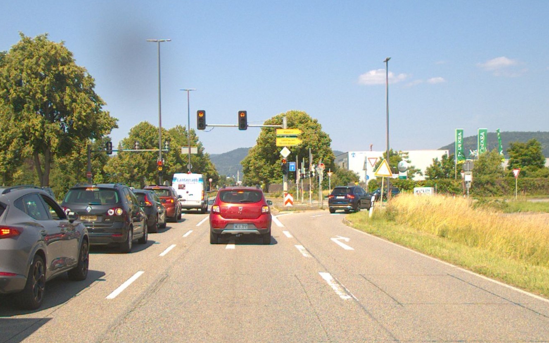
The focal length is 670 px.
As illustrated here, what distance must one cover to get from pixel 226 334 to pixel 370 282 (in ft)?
14.7

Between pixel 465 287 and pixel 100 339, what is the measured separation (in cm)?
613

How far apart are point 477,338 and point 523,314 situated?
1725 mm

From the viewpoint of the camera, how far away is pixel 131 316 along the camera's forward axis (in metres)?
7.92

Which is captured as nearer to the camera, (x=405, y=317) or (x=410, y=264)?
(x=405, y=317)

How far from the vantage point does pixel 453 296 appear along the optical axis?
9545 millimetres

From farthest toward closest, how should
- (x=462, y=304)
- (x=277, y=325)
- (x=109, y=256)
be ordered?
(x=109, y=256)
(x=462, y=304)
(x=277, y=325)

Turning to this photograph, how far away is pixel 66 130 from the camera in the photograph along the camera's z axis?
73984 millimetres

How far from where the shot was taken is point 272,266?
13.1 m

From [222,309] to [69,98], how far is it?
62257 mm

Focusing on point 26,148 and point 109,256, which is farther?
point 26,148

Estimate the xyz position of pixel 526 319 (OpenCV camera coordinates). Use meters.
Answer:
(3.00, 1.68, 7.98)

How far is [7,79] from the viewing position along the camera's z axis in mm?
65234

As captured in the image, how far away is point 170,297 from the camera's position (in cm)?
932

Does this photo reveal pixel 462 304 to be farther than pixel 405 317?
Yes

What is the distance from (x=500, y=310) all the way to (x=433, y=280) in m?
2.84

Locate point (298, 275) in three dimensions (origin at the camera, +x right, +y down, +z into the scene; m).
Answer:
(0.43, 1.77, 11.86)

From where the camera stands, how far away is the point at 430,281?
1128 cm

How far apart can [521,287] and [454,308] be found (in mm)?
2453

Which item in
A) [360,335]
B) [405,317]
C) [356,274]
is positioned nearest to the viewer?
[360,335]

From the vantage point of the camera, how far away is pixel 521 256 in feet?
53.7

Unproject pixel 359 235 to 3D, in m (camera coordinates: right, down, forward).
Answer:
(2.80, 2.02, 22.13)

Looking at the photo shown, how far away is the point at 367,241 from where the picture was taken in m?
19.5
